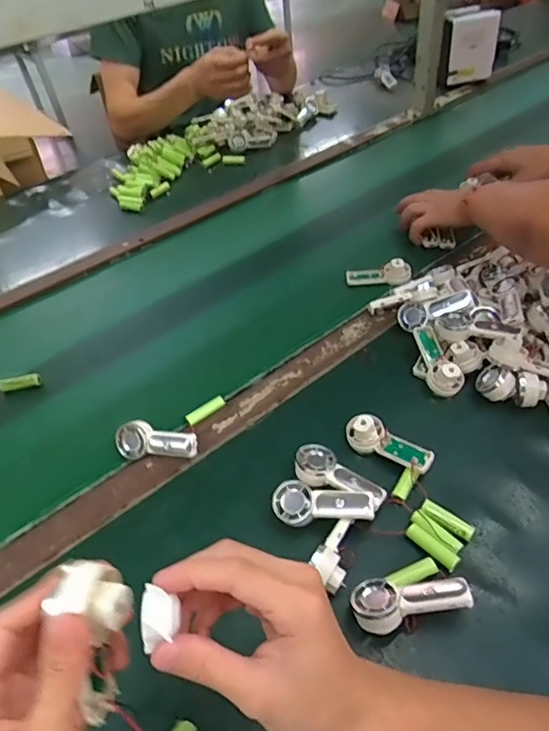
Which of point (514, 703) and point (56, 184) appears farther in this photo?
point (56, 184)

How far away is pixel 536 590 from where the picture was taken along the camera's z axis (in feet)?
1.42

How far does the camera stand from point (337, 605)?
1.434 ft

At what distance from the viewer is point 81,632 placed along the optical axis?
0.24m

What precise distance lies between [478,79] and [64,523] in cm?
135.2

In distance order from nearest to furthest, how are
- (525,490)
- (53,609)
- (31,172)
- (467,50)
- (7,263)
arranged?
(53,609), (525,490), (7,263), (31,172), (467,50)

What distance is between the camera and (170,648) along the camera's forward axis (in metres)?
0.25

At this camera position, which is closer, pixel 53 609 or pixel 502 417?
pixel 53 609

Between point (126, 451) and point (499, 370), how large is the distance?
423 mm

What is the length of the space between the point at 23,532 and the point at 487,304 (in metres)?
0.59

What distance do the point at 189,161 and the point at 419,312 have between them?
2.352 ft

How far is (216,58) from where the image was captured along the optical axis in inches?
42.05

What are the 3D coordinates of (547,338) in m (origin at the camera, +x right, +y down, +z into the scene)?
(0.315, -0.031, 0.583)

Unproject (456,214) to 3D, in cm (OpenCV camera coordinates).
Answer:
(25.7, -21.4, 71.4)

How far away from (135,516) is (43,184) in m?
0.86

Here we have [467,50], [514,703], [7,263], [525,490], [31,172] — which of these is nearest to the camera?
[514,703]

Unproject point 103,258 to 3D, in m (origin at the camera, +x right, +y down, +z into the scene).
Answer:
(-0.316, -0.196, 0.933)

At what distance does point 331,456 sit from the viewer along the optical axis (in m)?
0.51

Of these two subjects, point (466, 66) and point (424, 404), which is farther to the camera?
point (466, 66)

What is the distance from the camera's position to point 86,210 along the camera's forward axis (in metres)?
1.04

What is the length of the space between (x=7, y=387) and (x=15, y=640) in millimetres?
484

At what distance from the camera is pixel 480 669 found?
40.7cm

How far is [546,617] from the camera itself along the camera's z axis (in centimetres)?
41.9
